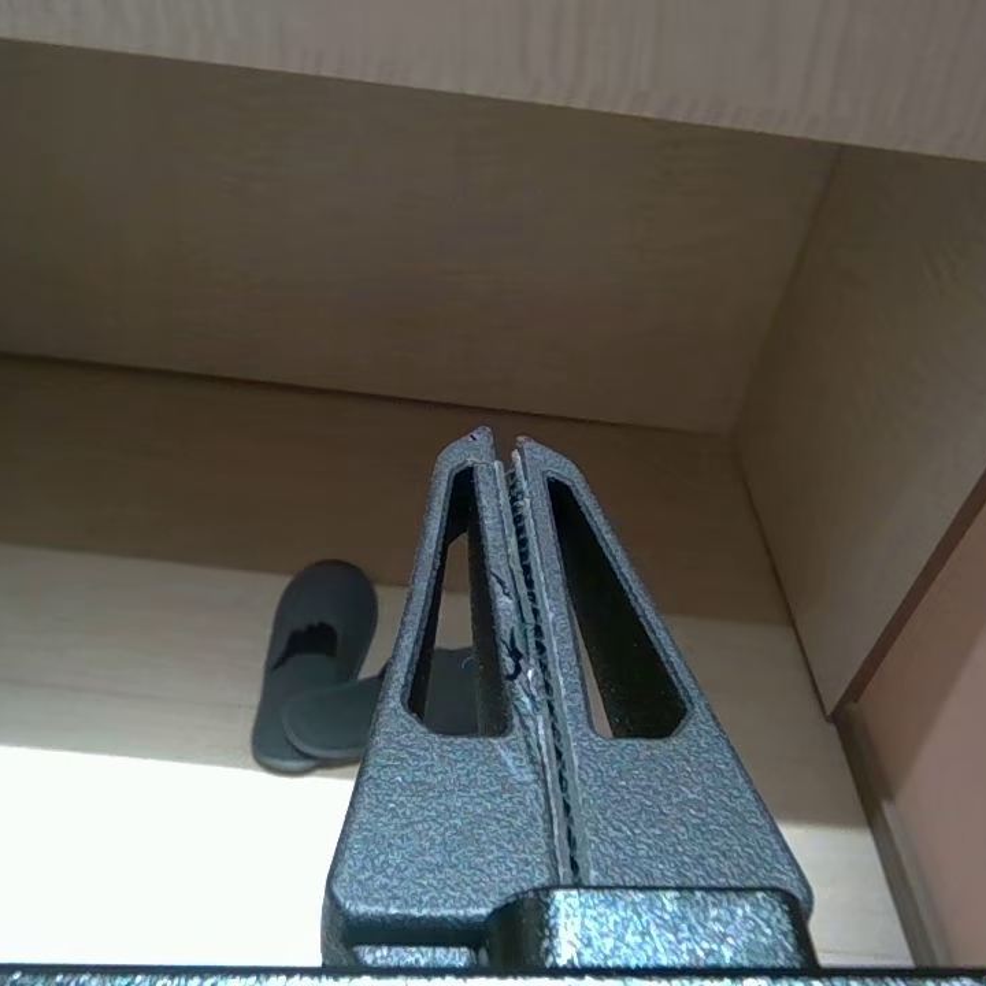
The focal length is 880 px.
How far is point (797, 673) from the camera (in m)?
1.01
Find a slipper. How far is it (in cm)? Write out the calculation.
Pixel: (322, 625)
Endpoints: (267, 652), (353, 681)
Size in pixels = sqrt((353 - 267)**2 + (681 - 652)**2) = 91 px
Physical size ~ 10.0 cm
Depth = focal length * physical size / size in pixels = 880 * 10.0 / 91 = 96.7 cm
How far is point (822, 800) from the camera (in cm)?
88.8
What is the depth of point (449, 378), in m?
1.34
